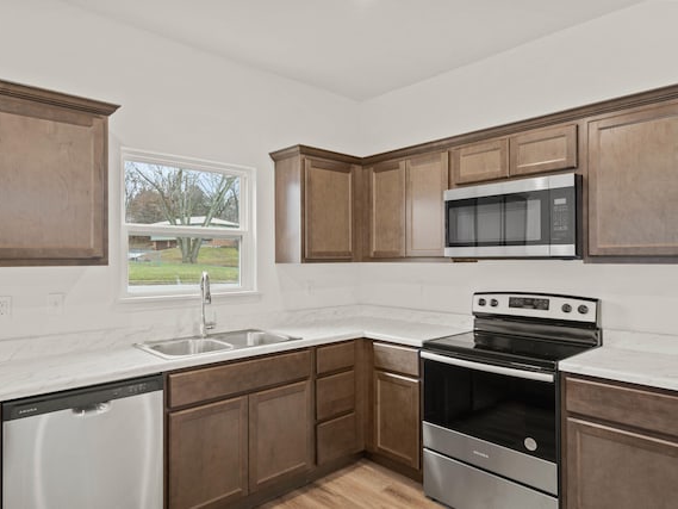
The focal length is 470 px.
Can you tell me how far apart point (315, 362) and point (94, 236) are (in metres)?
1.44

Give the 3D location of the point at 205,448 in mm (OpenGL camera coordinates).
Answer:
(-682, -993, -2404)

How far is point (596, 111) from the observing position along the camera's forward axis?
95.9 inches

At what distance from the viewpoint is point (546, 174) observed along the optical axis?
264 centimetres

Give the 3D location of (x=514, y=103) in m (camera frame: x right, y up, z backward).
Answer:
(1.17, 1.01, -3.16)

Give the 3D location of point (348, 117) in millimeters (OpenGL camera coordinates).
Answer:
(82, 1183, -4071)

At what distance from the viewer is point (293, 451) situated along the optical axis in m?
2.81

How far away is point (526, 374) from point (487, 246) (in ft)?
2.62

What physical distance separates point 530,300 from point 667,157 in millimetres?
1089

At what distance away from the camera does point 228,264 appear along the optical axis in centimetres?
331

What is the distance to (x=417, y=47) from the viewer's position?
3.09 meters

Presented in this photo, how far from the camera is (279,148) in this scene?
11.6 feet

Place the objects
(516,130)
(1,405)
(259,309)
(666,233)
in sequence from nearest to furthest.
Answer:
(1,405)
(666,233)
(516,130)
(259,309)

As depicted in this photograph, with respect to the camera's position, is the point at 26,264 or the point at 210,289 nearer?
the point at 26,264

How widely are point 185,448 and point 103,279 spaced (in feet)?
3.45

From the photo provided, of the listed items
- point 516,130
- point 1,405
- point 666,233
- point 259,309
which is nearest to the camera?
point 1,405

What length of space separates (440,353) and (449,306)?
806mm

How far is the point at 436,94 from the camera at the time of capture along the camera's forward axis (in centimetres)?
359

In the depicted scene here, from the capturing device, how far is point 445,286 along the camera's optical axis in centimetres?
348

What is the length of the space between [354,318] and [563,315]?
163cm

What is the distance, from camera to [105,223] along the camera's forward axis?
2.34 metres
